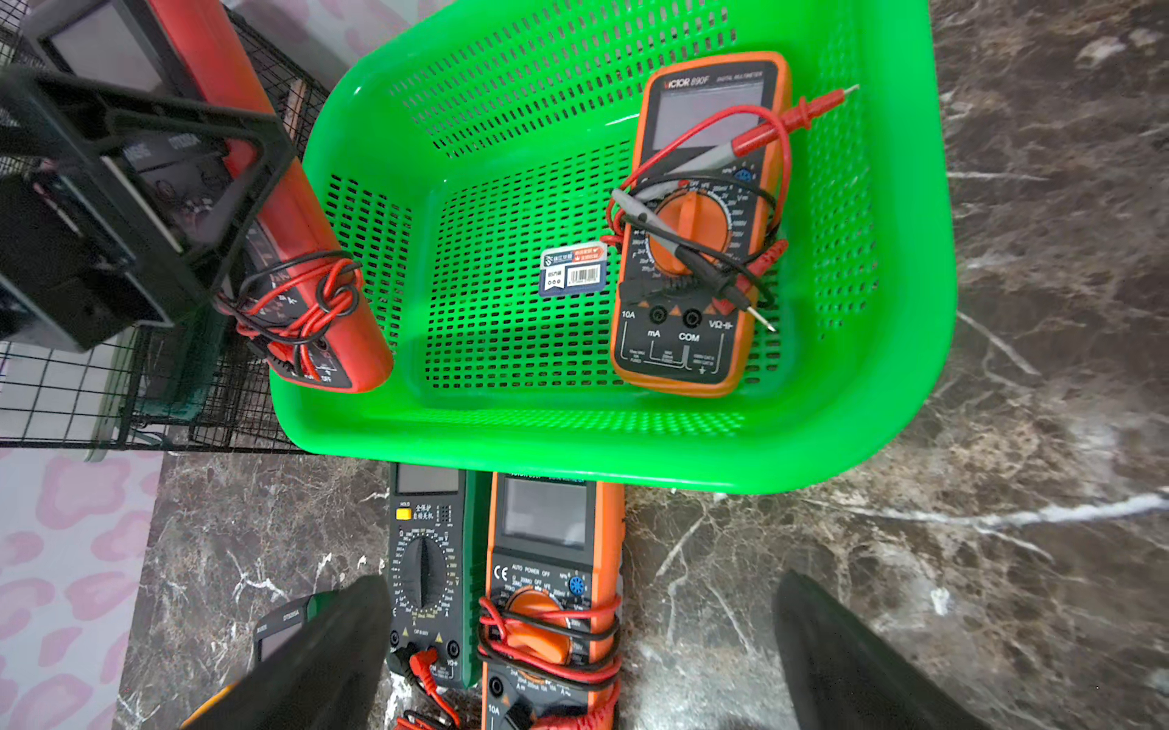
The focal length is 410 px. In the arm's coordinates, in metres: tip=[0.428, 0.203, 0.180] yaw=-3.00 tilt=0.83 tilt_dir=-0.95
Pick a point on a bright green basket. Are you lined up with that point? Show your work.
Bright green basket: at (569, 455)
Where the gripper would land if lowered straight down: (708, 528)
Gap right in the image: about -0.038 m
Gap up in the image: about 0.034 m
Image right, in the arm's axes = (cos(yaw), sin(yaw)) = (cos(-3.00), sin(-3.00)) = (-0.990, -0.141)
Image up, in the arm's axes = (-sin(yaw), cos(yaw)) = (0.141, -0.990)
Move = gap right * image right + gap up * image up = -0.038 * (-0.990, -0.141) + 0.034 * (0.141, -0.990) = (0.042, -0.028) m
Target = tip + move = (0.428, 0.203) + (0.042, -0.028) = (0.470, 0.175) m
Distance to move = sqrt(0.042^2 + (-0.028)^2) = 0.050 m
Lined up (within 0.02 m)? 0.050 >= 0.02, so no
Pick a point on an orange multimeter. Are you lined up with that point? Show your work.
Orange multimeter: at (696, 221)
Where the gripper would land if lowered straight down: (708, 528)
Gap right in the image: about 0.014 m (measured in the arm's xy plane; from this camera angle, the point appears left of the landing spot)
Gap up in the image: about 0.149 m
Image right, in the arm's axes = (cos(yaw), sin(yaw)) = (cos(-3.00), sin(-3.00)) = (-0.990, -0.141)
Image up, in the arm's axes = (-sin(yaw), cos(yaw)) = (0.141, -0.990)
Move = gap right * image right + gap up * image up = 0.014 * (-0.990, -0.141) + 0.149 * (0.141, -0.990) = (0.007, -0.149) m
Target = tip + move = (0.428, 0.203) + (0.007, -0.149) = (0.435, 0.054) m
Distance to move = sqrt(0.007^2 + (-0.149)^2) = 0.149 m
Lined up (within 0.02 m)? 0.149 >= 0.02, so no
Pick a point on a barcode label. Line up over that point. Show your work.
Barcode label: at (573, 268)
Where the gripper would land if lowered straight down: (708, 528)
Gap right in the image: about -0.081 m
Gap up in the image: about 0.164 m
Image right, in the arm's axes = (cos(yaw), sin(yaw)) = (cos(-3.00), sin(-3.00)) = (-0.990, -0.141)
Image up, in the arm's axes = (-sin(yaw), cos(yaw)) = (0.141, -0.990)
Move = gap right * image right + gap up * image up = -0.081 * (-0.990, -0.141) + 0.164 * (0.141, -0.990) = (0.103, -0.151) m
Target = tip + move = (0.428, 0.203) + (0.103, -0.151) = (0.531, 0.052) m
Distance to move = sqrt(0.103^2 + (-0.151)^2) = 0.183 m
Already lined up (within 0.02 m)? 0.183 >= 0.02, so no
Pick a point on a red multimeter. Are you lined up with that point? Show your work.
Red multimeter: at (298, 253)
Where the gripper would land if lowered straight down: (708, 528)
Gap right in the image: about -0.141 m
Gap up in the image: about 0.115 m
Image right, in the arm's axes = (cos(yaw), sin(yaw)) = (cos(-3.00), sin(-3.00)) = (-0.990, -0.141)
Image up, in the arm's axes = (-sin(yaw), cos(yaw)) = (0.141, -0.990)
Move = gap right * image right + gap up * image up = -0.141 * (-0.990, -0.141) + 0.115 * (0.141, -0.990) = (0.156, -0.094) m
Target = tip + move = (0.428, 0.203) + (0.156, -0.094) = (0.584, 0.109) m
Distance to move = sqrt(0.156^2 + (-0.094)^2) = 0.182 m
Lined up (within 0.02 m)? 0.182 >= 0.02, so no
